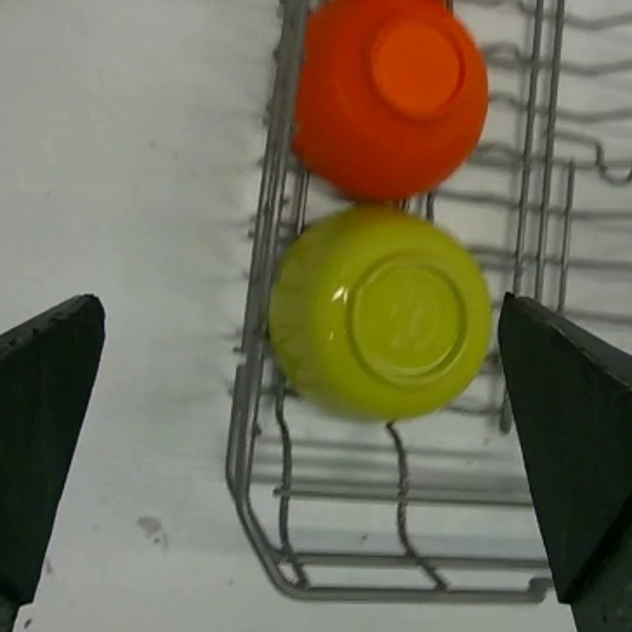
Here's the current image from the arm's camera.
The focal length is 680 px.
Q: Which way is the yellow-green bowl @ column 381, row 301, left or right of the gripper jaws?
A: right
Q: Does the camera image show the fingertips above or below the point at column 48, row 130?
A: Below
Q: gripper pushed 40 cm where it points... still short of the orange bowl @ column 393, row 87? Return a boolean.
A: False
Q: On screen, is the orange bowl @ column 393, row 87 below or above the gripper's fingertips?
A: Above
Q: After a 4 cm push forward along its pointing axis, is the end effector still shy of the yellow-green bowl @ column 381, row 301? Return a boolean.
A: True
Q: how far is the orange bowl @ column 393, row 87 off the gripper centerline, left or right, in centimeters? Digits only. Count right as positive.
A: 3.7
